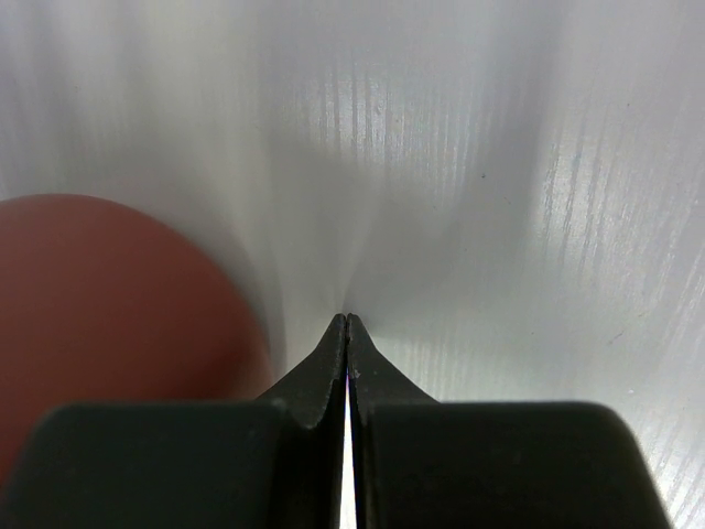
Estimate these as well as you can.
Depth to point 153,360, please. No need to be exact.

~110 millimetres.

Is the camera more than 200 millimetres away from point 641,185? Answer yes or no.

No.

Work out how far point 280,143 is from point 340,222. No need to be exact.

~30 millimetres.

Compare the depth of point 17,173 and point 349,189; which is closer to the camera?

Point 349,189.

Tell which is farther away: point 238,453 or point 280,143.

Point 280,143.

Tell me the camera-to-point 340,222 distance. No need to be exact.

~136 millimetres.

